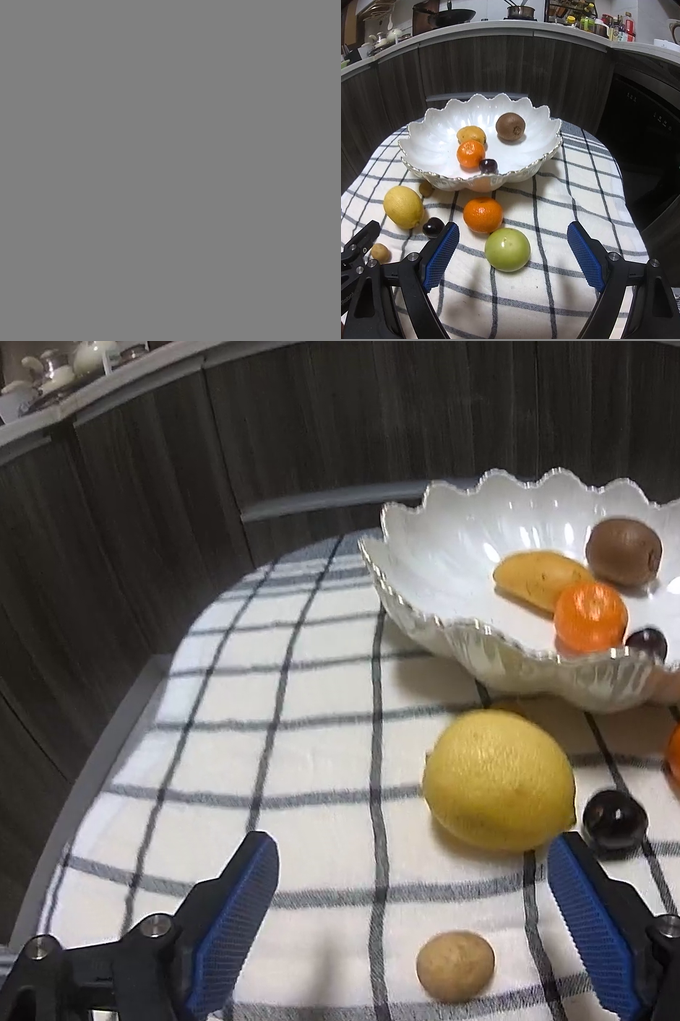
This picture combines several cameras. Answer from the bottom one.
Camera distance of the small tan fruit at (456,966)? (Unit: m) 0.120 m from the camera.
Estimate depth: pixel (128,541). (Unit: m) 0.944 m from the camera.
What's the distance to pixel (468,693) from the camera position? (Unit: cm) 25.0 cm or so.
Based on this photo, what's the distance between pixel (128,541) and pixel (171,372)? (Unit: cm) Around 40.9 cm.
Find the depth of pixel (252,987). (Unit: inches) Around 5.7 in.
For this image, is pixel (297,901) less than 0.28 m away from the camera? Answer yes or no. Yes
